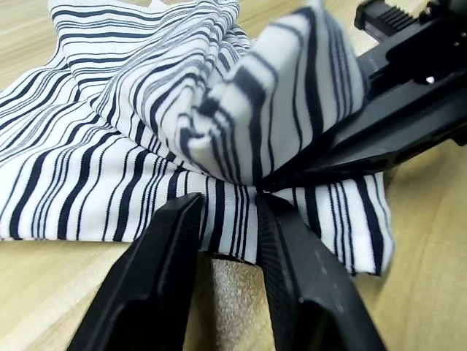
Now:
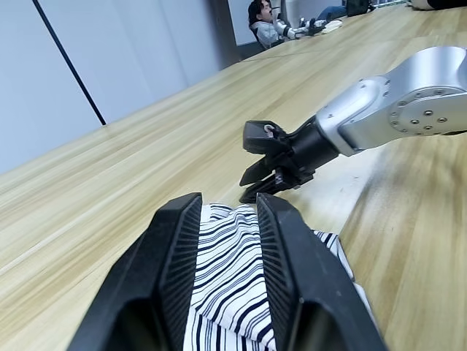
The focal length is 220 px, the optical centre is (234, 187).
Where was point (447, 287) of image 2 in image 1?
out of view
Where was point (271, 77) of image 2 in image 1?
out of view
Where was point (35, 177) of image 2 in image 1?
out of view
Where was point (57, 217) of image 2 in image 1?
out of view
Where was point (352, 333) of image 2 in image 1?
on the gripper
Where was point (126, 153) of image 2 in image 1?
out of view
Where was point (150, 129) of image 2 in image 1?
out of view
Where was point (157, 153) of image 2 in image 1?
out of view
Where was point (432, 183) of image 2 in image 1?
out of view
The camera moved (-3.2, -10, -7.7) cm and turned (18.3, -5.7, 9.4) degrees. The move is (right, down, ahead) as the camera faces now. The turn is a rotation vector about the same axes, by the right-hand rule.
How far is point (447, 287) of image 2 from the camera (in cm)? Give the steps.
In image 1: out of view, so can't triangulate
Estimated depth ≈ 18.0 cm
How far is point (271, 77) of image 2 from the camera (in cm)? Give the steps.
In image 1: out of view, so can't triangulate
Estimated depth ≈ 88.7 cm
